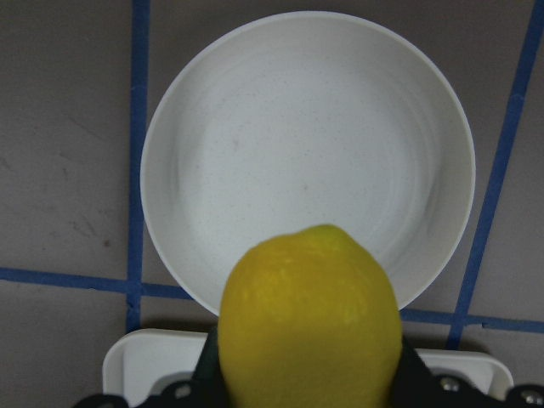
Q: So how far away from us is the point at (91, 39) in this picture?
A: 23.2 centimeters.
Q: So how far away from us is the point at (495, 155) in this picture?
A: 25.8 centimeters.
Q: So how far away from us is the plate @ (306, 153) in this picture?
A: 25.1 centimeters.
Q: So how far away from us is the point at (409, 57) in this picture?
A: 21.9 centimeters.
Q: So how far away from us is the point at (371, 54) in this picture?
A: 22.5 centimeters.
